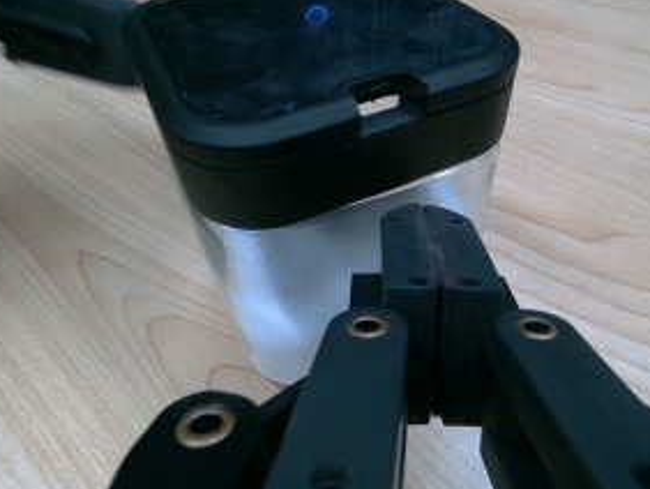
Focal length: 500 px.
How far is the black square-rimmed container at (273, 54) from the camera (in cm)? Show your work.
Actual size ≈ 6.8 cm
Edge pixels: (190, 202), (513, 78)
Size in pixels = √((513 − 190)² + (202 − 78)²) = 346 px
Distance from the camera = focal length × actual size ÷ size in pixels = 500 × 6.8 ÷ 346 = 9.8 cm
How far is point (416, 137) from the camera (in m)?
0.095
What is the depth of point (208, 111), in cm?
8.8
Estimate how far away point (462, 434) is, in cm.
13.2
